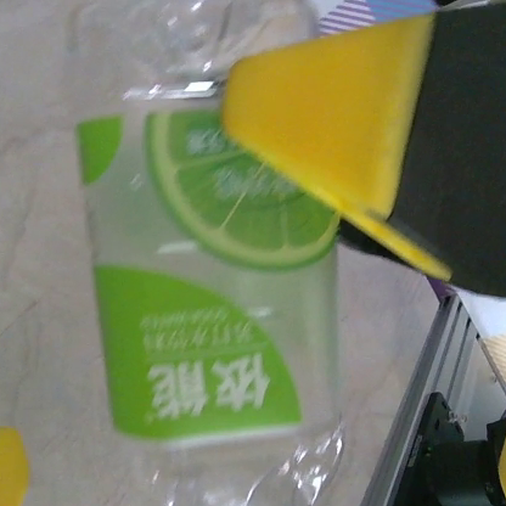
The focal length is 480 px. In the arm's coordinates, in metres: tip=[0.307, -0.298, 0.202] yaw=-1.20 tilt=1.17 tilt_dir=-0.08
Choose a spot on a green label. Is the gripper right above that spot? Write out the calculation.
Green label: at (195, 370)
Spot straight below the gripper: (190, 464)
Error right in the picture ≈ -0.008 m
Error up in the picture ≈ 0.017 m
Picture right, in the arm's axes = (cos(yaw), sin(yaw)) = (cos(-1.20), sin(-1.20)) = (0.362, -0.932)
Picture up, in the arm's axes = (-sin(yaw), cos(yaw)) = (0.932, 0.362)
Move = error right × picture right + error up × picture up = -0.008 × (0.362, -0.932) + 0.017 × (0.932, 0.362) = (0.013, 0.014) m
Goal = tip + move = (0.307, -0.298) + (0.013, 0.014) = (0.320, -0.284) m
Length of the move = √(0.013² + 0.014²) = 0.019 m
Lined up (within 0.02 m)? 0.019 < 0.02, so yes
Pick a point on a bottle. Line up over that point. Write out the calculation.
Bottle: at (215, 254)
Spot straight below the gripper: (190, 464)
Error right in the picture ≈ -0.016 m, after correcting for the viewing angle (in raw pixels, the point is right of the landing spot)
Error up in the picture ≈ 0.037 m
Picture right, in the arm's axes = (cos(yaw), sin(yaw)) = (cos(-1.20), sin(-1.20)) = (0.362, -0.932)
Picture up, in the arm's axes = (-sin(yaw), cos(yaw)) = (0.932, 0.362)
Move = error right × picture right + error up × picture up = -0.016 × (0.362, -0.932) + 0.037 × (0.932, 0.362) = (0.029, 0.028) m
Goal = tip + move = (0.307, -0.298) + (0.029, 0.028) = (0.336, -0.270) m
Length of the move = √(0.029² + 0.028²) = 0.040 m
Lined up before the move (within 0.02 m)? 0.040 ≥ 0.02, so no
